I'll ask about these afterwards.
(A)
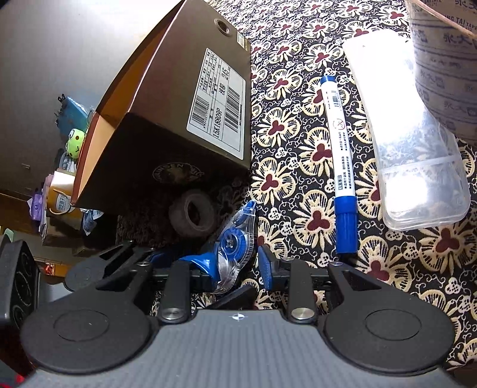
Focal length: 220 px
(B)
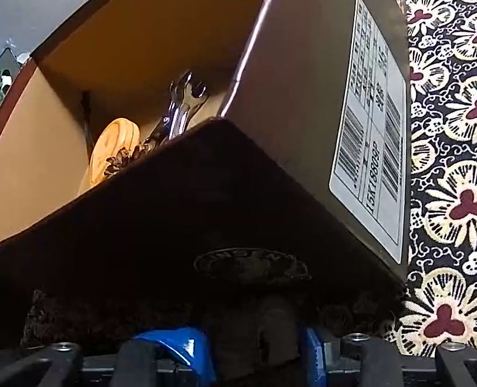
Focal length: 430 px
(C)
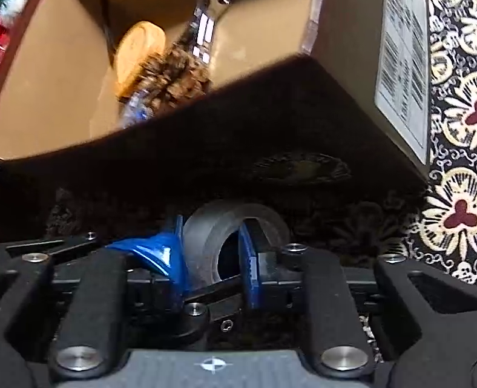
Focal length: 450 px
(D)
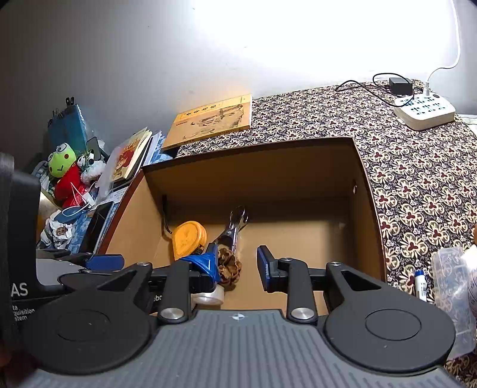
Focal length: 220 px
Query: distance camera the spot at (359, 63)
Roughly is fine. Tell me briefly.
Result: Close to 49 cm.
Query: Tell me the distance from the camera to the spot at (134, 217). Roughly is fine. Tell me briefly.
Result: Roughly 31 cm from the viewpoint.
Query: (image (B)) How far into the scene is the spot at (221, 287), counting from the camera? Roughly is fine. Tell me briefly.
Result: Maybe 17 cm.
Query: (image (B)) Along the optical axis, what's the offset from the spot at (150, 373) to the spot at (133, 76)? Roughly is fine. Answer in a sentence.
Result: It's 30 cm farther away.
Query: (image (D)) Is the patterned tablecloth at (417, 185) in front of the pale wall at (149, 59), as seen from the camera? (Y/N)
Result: Y.
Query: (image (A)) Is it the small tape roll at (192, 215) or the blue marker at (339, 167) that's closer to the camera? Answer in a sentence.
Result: That would be the blue marker.
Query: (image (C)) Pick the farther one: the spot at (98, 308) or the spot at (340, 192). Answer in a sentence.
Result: My answer is the spot at (340, 192).
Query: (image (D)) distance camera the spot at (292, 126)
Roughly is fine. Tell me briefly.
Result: Roughly 47 cm.
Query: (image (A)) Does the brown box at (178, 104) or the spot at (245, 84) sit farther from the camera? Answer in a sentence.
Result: That would be the spot at (245, 84).
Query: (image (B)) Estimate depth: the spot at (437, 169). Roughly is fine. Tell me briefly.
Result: 18 cm.
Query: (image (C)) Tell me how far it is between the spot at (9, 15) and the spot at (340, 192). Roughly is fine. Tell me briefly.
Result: roughly 72 cm
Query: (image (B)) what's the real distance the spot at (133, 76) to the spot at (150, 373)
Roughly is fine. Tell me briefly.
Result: Straight line: 34 cm.
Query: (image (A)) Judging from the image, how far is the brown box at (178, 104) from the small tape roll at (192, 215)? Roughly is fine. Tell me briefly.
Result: 10 cm or so.
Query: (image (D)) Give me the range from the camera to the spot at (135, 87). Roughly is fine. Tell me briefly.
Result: About 60 cm.
